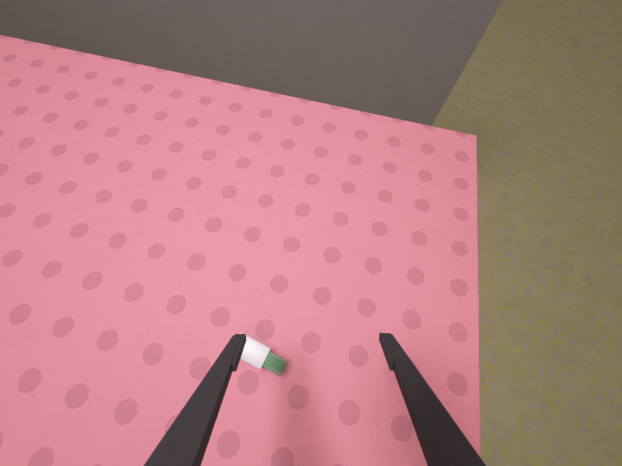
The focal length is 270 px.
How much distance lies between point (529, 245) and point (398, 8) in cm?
125.6

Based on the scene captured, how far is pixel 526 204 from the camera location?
1.315 m

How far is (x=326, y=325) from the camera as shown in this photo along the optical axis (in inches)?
8.70

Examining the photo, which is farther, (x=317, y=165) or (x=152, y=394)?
(x=317, y=165)

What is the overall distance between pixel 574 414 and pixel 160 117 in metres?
1.498

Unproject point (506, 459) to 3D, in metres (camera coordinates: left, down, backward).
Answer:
(-0.650, 0.753, -0.881)

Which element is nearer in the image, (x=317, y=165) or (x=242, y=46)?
(x=317, y=165)

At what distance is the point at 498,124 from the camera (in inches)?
60.77

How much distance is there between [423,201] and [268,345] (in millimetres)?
206

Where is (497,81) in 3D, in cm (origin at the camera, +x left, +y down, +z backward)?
(-120.0, -97.8, -170.9)

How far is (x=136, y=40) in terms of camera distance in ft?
1.866

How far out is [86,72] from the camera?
13.45 inches

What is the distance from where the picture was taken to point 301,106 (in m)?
0.330

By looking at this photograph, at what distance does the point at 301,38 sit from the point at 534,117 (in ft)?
5.812

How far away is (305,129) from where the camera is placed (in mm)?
314

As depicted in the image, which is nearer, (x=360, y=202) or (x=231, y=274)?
(x=231, y=274)

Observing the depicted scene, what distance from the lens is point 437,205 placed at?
0.275 meters
